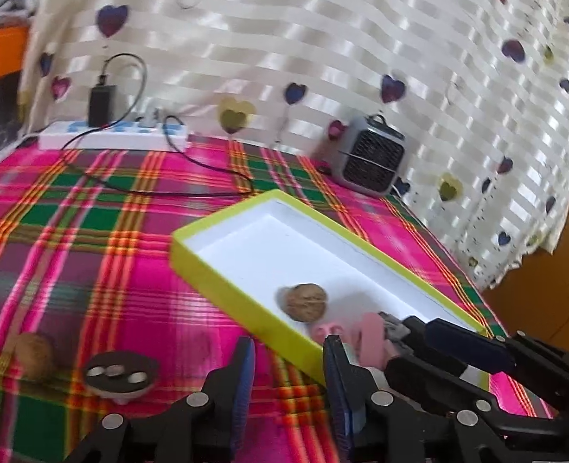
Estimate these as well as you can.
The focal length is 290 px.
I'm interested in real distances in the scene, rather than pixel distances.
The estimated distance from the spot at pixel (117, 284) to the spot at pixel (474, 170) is 75.4 centimetres.
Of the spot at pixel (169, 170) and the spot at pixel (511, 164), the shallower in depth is the spot at pixel (169, 170).
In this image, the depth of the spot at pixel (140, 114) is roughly 43.4 centimetres.
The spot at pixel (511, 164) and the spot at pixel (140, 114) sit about 94.3 centimetres from each other.
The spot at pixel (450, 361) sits 14.9 centimetres from the camera.
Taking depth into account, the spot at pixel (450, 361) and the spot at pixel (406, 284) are 12.8 centimetres apart.
